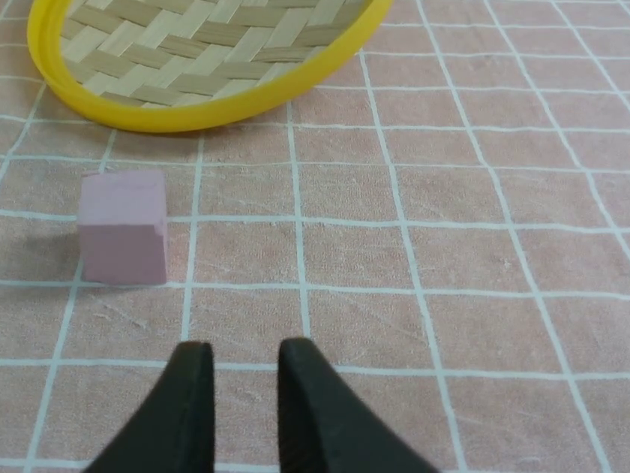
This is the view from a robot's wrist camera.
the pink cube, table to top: 3.5cm
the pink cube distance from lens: 26.4cm
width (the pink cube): 3.4cm
